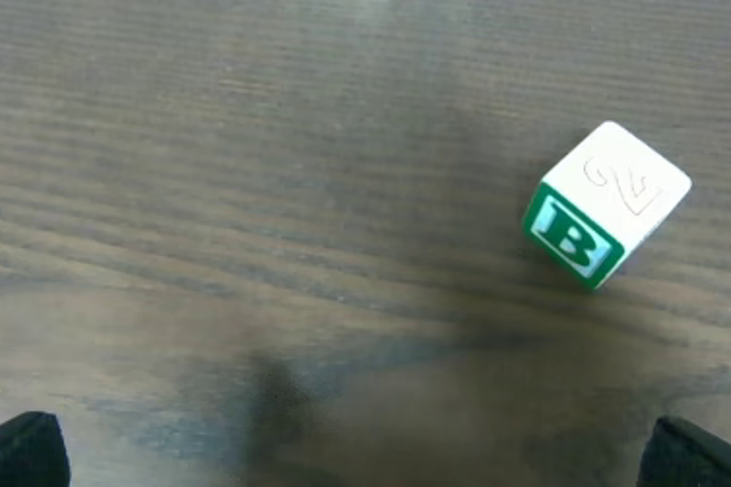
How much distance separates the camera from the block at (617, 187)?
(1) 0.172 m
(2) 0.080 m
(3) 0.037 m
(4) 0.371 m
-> (1)
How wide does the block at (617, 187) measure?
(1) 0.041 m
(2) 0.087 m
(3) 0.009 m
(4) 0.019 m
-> (1)
